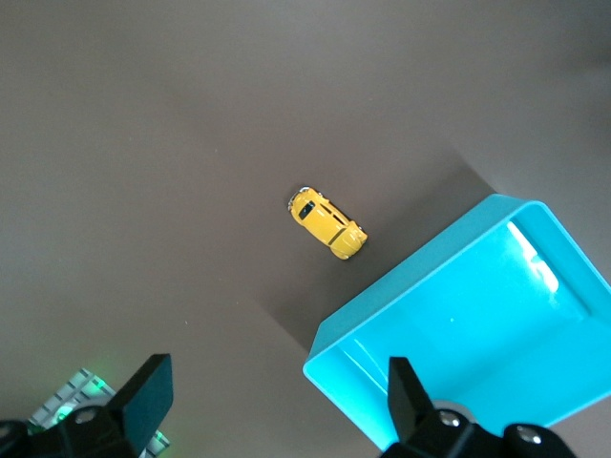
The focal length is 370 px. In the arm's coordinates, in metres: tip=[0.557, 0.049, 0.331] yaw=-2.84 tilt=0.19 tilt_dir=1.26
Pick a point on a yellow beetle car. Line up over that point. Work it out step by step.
Yellow beetle car: pixel (312, 210)
Spot straight below the gripper: (322, 213)
Gap right in the image ≈ -0.012 m
Gap up in the image ≈ 0.004 m
Image right, in the arm's axes = (cos(yaw), sin(yaw)) = (cos(-2.84), sin(-2.84)) = (-0.955, -0.297)
Image up, in the arm's axes = (-sin(yaw), cos(yaw)) = (0.297, -0.955)
Move = gap right × image right + gap up × image up = -0.012 × (-0.955, -0.297) + 0.004 × (0.297, -0.955) = (0.013, 0.000) m
New position = tip + move = (0.557, 0.049) + (0.013, 0.000) = (0.570, 0.049) m
Distance to move = √(0.013² + 0.000²) = 0.013 m
Lined up before moving (within 0.02 m)? 0.013 < 0.02, so yes
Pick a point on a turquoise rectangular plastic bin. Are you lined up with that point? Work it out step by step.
Turquoise rectangular plastic bin: pixel (497, 309)
Spot straight below the gripper: (322, 213)
Gap right in the image ≈ 0.236 m
Gap up in the image ≈ -0.138 m
Image right, in the arm's axes = (cos(yaw), sin(yaw)) = (cos(-2.84), sin(-2.84)) = (-0.955, -0.297)
Image up, in the arm's axes = (-sin(yaw), cos(yaw)) = (0.297, -0.955)
Move = gap right × image right + gap up × image up = 0.236 × (-0.955, -0.297) + (-0.138) × (0.297, -0.955) = (-0.266, 0.062) m
New position = tip + move = (0.557, 0.049) + (-0.266, 0.062) = (0.291, 0.111) m
Distance to move = √((-0.266)² + 0.062²) = 0.273 m
Lined up (within 0.02 m)? 0.273 ≥ 0.02, so no
